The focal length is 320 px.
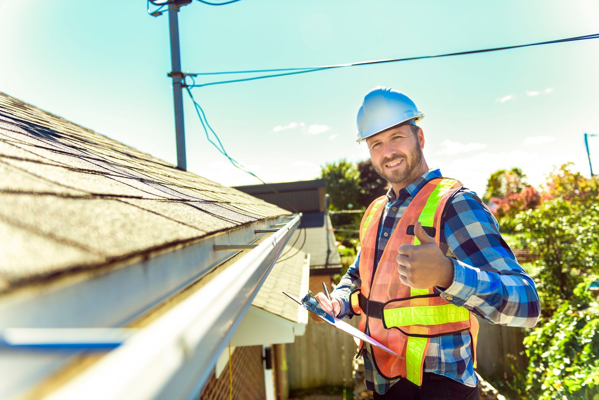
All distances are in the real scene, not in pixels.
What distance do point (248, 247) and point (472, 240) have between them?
1048 millimetres

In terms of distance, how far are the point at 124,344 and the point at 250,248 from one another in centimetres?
90

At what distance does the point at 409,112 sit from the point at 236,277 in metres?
1.76

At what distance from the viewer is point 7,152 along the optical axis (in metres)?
1.04

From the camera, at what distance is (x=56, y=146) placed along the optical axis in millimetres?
1629

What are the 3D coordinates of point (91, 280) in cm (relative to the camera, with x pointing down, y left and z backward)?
(13, 35, -54)

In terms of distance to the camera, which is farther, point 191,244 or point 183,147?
point 183,147

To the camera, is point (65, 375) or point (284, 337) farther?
point (284, 337)

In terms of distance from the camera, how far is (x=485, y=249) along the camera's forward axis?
4.93 feet

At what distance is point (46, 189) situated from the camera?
2.65 feet

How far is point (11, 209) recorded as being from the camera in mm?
634

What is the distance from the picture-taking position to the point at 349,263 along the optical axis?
1464 cm

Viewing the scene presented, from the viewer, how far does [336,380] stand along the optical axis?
8758mm

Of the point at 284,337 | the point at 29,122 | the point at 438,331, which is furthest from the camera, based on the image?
the point at 284,337

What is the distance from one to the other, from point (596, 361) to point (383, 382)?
392 centimetres

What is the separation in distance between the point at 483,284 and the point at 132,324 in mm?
1297

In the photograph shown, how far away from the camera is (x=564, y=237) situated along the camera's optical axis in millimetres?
6316

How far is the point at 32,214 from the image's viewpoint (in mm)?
647

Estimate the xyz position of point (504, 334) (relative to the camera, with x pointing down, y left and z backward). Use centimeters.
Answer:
(331, -506, -798)

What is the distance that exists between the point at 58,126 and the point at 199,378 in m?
3.09

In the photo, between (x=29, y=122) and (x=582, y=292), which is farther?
(x=582, y=292)

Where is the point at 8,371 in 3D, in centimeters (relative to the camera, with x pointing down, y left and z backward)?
(22, 38, -42)

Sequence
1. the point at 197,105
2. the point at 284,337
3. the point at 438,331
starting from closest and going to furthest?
the point at 438,331, the point at 284,337, the point at 197,105
